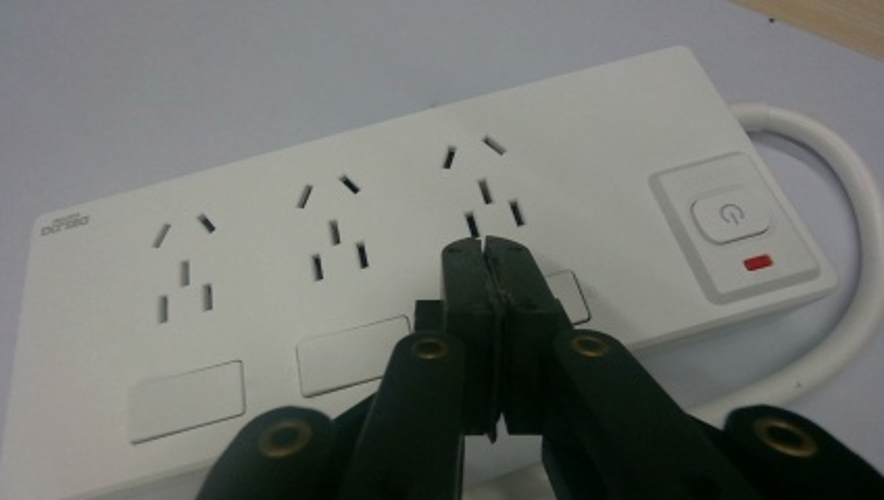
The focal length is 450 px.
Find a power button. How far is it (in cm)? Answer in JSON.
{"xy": [732, 217], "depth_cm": 11.6}
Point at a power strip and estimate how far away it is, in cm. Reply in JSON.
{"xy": [228, 284], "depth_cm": 12.5}
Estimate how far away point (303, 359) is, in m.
0.11
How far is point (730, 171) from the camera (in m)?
0.12
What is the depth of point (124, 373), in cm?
11.8
